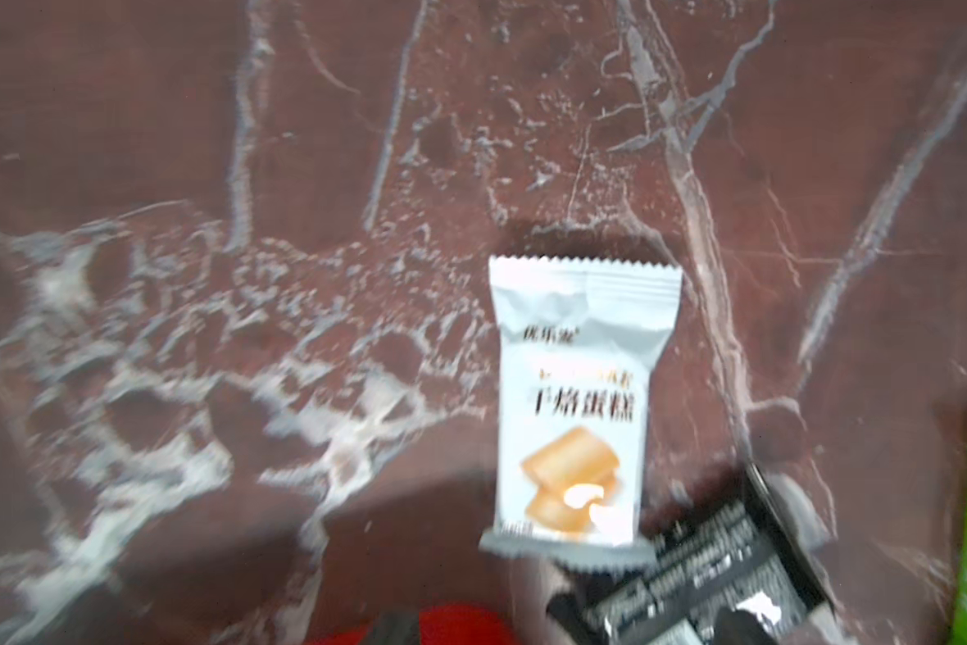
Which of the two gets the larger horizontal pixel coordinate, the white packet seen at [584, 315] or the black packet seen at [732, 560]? the black packet
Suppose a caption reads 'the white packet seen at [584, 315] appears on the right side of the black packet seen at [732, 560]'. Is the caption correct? no
